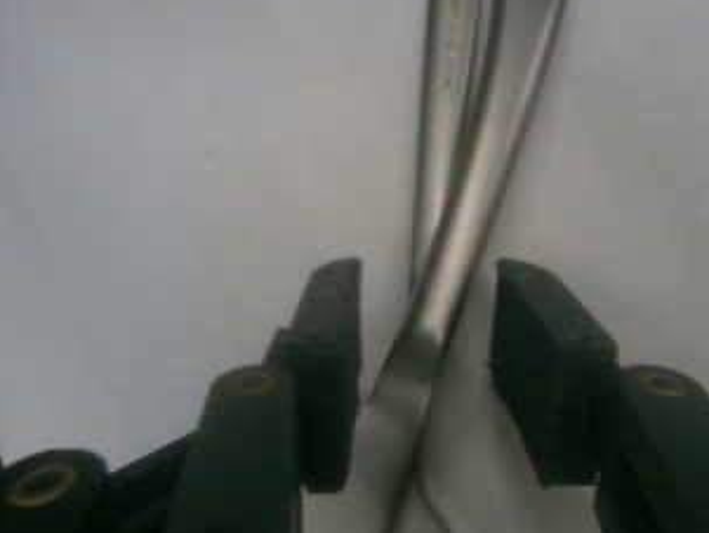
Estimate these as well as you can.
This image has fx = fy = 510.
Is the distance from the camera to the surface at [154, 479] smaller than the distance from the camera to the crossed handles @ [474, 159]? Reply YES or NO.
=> YES
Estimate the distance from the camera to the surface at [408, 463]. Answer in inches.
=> 4.4 inches
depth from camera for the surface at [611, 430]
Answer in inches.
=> 2.6 inches
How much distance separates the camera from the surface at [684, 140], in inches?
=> 4.5 inches
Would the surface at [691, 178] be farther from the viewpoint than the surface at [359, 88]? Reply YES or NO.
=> NO
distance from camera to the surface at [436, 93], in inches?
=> 5.0 inches
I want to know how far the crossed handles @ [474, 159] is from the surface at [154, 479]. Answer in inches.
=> 3.7 inches
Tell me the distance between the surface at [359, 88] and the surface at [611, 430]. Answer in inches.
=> 4.0 inches
